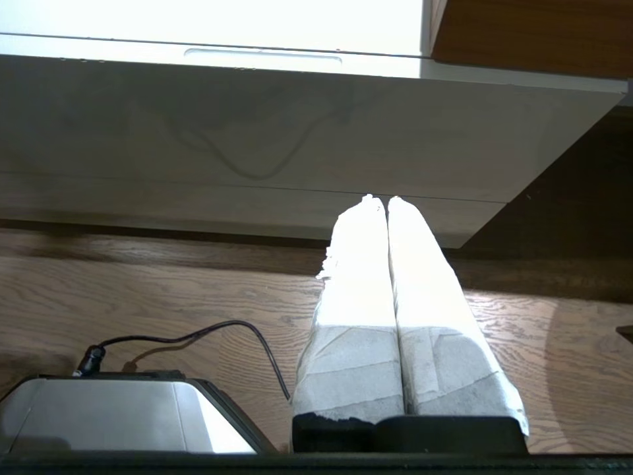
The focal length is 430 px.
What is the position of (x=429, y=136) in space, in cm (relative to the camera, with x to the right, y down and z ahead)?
(10.5, -9.4, 38.7)

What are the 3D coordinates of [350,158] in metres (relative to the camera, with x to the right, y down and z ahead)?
(0.037, -0.084, 0.449)

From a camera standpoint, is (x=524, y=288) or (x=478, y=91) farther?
(x=524, y=288)

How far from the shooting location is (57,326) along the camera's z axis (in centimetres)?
87.8

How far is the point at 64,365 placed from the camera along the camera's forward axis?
0.856m

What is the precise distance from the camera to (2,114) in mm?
431

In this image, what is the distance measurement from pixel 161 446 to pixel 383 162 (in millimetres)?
460

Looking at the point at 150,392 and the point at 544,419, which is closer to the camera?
the point at 150,392

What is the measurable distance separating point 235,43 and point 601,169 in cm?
87.1

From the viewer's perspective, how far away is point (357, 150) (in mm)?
431

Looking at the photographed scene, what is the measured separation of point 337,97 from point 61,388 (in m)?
0.547

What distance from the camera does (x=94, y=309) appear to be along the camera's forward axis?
88.1cm

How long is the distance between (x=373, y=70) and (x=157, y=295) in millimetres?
715

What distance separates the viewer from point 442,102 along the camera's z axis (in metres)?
0.335

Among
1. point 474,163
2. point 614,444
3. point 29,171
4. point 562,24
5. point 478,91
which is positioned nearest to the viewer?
point 562,24

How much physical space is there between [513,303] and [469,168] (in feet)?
1.580

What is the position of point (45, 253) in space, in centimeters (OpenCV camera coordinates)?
(-56.2, 3.4, 92.0)

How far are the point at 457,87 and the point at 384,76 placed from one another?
0.057m

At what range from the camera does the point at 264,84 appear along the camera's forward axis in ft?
1.111

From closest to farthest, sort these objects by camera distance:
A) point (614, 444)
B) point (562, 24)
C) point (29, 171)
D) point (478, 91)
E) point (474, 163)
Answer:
1. point (562, 24)
2. point (478, 91)
3. point (474, 163)
4. point (29, 171)
5. point (614, 444)

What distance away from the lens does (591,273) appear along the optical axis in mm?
819

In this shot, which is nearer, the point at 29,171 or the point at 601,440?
the point at 29,171

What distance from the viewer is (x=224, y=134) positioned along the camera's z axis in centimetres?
42.6
